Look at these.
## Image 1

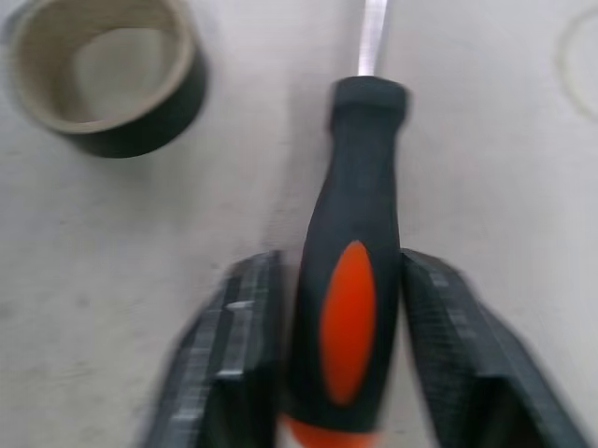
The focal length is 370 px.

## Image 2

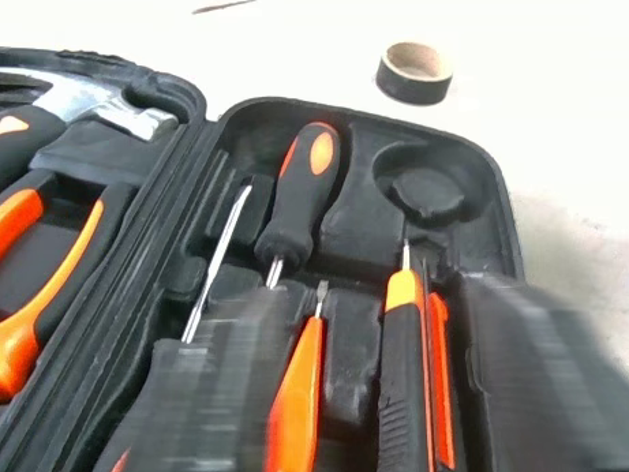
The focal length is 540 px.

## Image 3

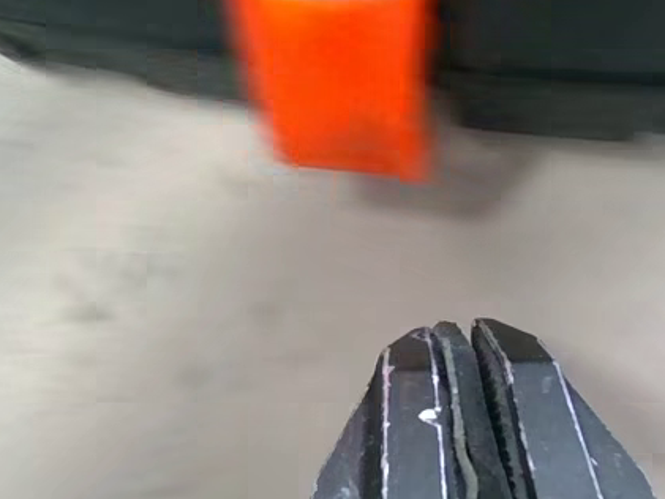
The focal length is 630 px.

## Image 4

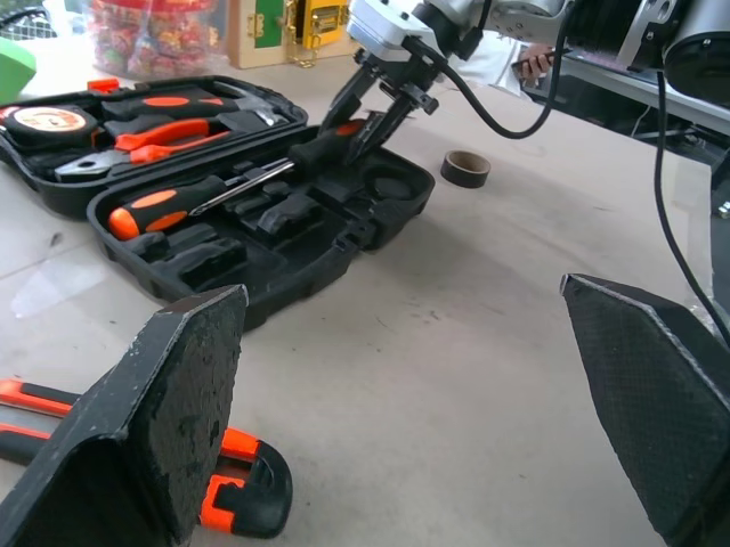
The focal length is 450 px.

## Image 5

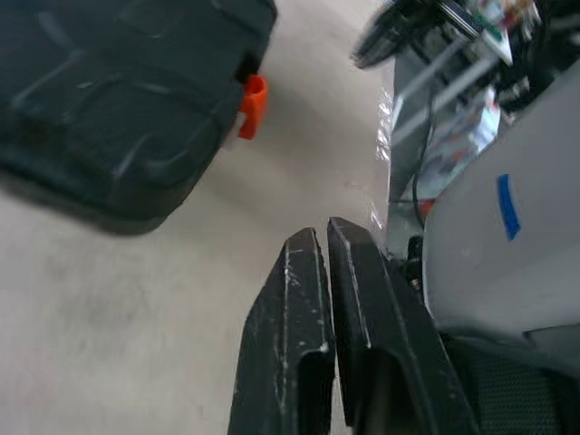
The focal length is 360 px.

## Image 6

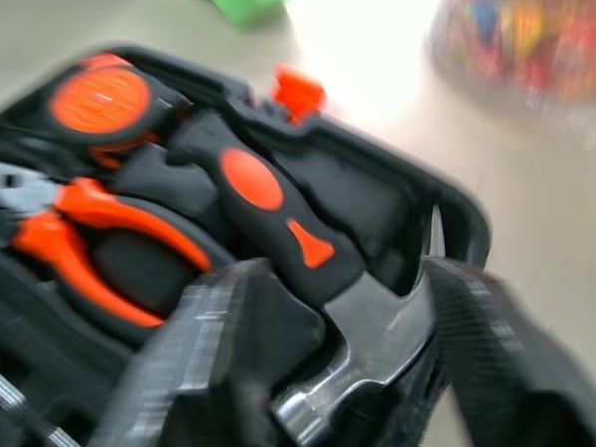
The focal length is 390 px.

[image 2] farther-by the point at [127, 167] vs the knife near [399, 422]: 7 centimetres
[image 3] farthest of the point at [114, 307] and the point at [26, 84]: the point at [26, 84]
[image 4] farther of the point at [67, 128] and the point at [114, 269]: the point at [67, 128]
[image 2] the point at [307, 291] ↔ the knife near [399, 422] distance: 6 centimetres
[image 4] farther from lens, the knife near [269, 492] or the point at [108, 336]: the point at [108, 336]
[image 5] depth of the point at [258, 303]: 7 centimetres
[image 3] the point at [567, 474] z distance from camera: 6 centimetres
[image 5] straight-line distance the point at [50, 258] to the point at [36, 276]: 1 centimetre
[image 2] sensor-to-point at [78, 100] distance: 26 centimetres
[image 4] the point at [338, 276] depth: 29 centimetres
